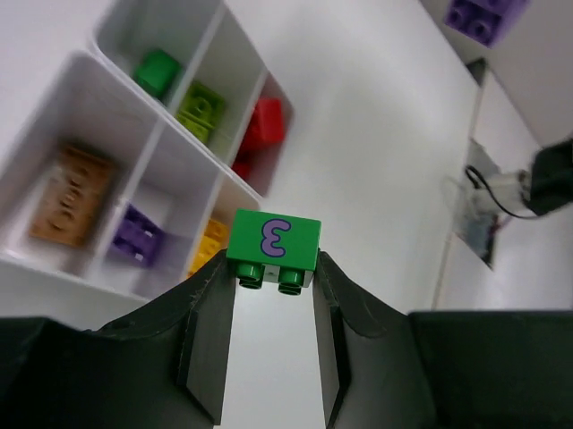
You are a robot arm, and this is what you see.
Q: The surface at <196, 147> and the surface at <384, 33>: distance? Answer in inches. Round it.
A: 17 in.
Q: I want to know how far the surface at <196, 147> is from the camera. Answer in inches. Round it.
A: 8 in.
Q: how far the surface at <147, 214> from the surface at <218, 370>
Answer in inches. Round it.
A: 8 in.
